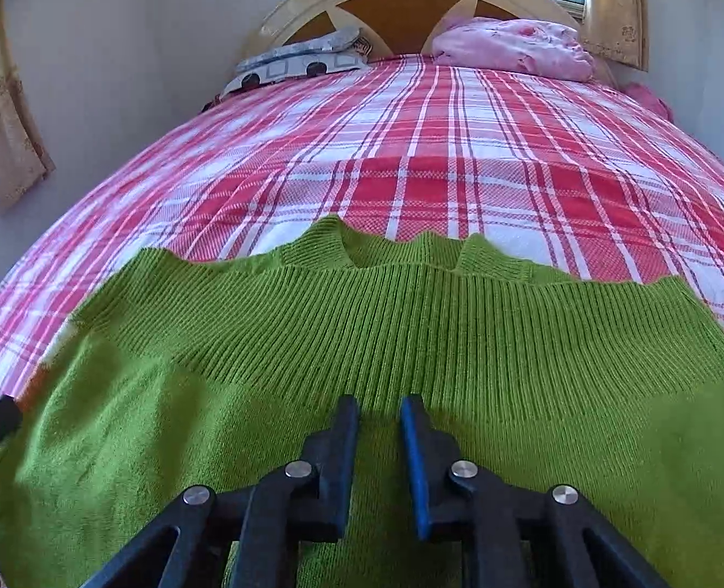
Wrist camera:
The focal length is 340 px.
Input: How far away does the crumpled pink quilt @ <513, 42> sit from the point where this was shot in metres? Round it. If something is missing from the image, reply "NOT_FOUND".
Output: 0.76 metres
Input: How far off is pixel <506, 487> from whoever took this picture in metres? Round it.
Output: 0.06 metres
